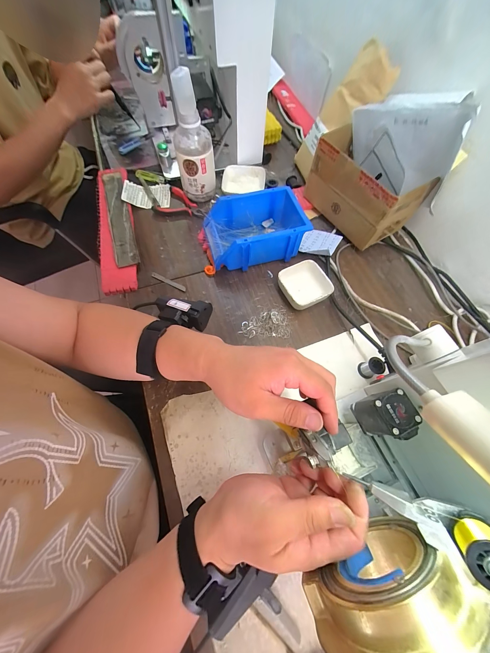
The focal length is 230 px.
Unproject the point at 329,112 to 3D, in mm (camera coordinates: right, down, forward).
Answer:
(178, -447, 490)

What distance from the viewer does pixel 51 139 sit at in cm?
55.3

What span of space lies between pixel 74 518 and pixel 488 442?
0.349m

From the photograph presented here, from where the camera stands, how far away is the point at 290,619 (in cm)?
26.8

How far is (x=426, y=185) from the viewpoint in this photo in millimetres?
393

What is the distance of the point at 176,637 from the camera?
19.5 centimetres

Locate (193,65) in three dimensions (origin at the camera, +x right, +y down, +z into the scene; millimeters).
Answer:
(-128, -652, 586)

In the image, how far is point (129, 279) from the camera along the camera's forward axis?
0.440m

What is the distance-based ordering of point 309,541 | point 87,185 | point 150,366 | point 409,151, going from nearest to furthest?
point 309,541 → point 150,366 → point 409,151 → point 87,185

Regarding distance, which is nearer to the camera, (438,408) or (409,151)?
(438,408)

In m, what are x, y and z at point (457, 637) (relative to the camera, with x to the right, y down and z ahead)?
(0.118, 0.173, 0.130)

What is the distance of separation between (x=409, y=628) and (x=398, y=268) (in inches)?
19.93

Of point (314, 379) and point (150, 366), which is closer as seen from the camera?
point (314, 379)

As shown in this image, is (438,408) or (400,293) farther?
(400,293)

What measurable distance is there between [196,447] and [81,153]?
1024mm

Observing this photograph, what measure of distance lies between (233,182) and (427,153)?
394mm

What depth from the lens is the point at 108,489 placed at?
0.280m

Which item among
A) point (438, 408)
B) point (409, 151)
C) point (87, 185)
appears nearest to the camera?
point (438, 408)

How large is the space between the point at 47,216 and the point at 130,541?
2.418 feet

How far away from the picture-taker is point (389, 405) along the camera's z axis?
10.32 inches

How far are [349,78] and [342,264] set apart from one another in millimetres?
356

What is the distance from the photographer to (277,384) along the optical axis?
220mm

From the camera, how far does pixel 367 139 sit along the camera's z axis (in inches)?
17.71
